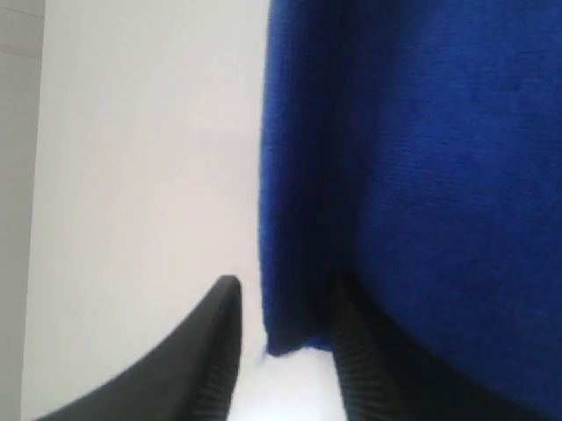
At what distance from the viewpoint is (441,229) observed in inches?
3.80

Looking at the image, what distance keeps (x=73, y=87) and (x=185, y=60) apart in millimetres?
155

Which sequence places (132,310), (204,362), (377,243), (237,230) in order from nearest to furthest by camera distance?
(204,362) < (377,243) < (237,230) < (132,310)

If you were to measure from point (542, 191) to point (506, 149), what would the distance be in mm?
11

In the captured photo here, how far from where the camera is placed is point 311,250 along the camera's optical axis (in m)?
0.119

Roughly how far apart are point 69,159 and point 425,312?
0.298 meters

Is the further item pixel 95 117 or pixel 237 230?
pixel 95 117

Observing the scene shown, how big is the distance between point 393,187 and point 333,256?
27 millimetres

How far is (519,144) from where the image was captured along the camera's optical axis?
3.44 inches

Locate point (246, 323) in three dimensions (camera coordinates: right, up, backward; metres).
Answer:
(-0.013, -0.052, -0.169)

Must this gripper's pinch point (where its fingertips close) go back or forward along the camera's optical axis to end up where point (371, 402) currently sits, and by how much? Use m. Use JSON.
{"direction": "back", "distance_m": 0.045}

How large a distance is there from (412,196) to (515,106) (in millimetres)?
28

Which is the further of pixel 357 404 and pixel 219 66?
pixel 219 66

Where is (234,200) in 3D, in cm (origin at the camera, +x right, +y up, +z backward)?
(-1.9, -0.4, -17.8)

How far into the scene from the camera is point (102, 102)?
0.282 meters

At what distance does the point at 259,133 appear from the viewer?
167mm

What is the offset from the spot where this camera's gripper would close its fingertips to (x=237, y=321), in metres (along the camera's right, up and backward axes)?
(-0.012, 0.000, 0.013)

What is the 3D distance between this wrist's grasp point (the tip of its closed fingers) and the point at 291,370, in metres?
0.045

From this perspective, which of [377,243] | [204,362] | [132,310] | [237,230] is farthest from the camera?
[132,310]

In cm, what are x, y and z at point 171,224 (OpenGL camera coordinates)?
(-5.4, -1.7, -21.5)

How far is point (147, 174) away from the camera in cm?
23.5

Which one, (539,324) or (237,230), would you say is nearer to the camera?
(539,324)

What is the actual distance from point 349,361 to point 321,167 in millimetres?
49

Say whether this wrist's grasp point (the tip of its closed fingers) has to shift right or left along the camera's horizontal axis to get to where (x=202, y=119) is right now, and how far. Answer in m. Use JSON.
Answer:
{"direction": "left", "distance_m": 0.037}

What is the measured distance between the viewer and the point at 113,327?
25.9 centimetres

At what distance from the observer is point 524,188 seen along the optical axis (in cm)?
8.6

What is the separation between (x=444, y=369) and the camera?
0.240 ft
